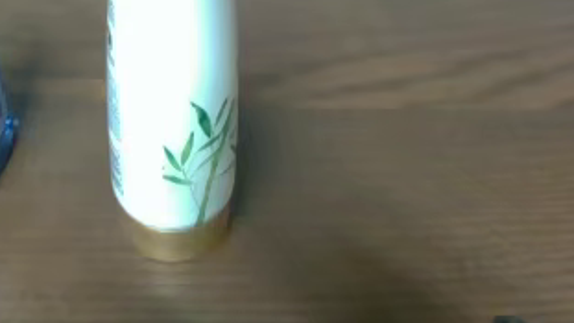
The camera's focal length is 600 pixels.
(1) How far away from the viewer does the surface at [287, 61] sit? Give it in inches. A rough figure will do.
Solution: approx. 13 in
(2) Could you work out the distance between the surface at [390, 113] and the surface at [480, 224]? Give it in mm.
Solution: approx. 72 mm
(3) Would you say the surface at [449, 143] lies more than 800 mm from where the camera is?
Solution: nope
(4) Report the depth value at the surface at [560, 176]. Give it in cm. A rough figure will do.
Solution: approx. 30 cm
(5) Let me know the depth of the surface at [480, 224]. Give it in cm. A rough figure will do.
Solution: approx. 28 cm
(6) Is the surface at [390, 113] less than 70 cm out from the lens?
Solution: yep
